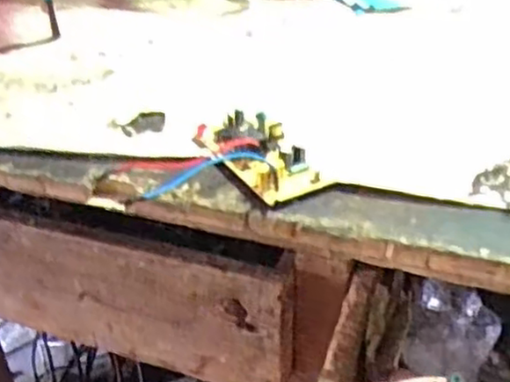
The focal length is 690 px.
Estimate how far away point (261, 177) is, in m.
0.45
